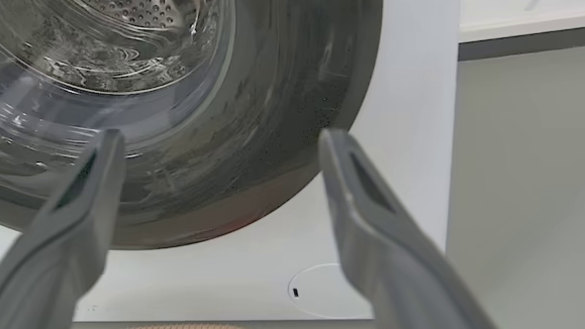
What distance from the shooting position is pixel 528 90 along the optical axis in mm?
980

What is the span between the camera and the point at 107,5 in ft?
1.388

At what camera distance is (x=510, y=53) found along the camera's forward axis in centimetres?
108.1

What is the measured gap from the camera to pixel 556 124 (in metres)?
0.897

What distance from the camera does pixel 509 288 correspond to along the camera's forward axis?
68.2 cm

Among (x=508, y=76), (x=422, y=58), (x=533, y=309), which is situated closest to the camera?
(x=422, y=58)

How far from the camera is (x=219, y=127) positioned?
0.418m

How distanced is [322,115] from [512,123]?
644 mm

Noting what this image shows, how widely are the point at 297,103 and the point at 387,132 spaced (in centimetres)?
10.4

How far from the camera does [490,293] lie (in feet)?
2.220

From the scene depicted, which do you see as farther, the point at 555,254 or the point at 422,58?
the point at 555,254

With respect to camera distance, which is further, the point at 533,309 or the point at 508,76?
the point at 508,76

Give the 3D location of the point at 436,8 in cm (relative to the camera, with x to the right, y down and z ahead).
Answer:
(10.2, -11.3, 36.7)

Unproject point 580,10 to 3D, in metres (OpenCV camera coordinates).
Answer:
(0.548, -0.298, 1.013)

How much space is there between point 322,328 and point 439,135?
0.333 meters

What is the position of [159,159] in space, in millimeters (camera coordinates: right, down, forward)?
(-121, -4, 444)

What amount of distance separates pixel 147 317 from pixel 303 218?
288 millimetres

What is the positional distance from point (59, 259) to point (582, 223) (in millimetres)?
784

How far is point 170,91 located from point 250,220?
0.138 m

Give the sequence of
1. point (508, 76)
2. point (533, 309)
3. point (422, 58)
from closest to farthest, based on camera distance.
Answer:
1. point (422, 58)
2. point (533, 309)
3. point (508, 76)

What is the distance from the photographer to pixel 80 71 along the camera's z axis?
462 millimetres

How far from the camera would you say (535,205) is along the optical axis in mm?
773
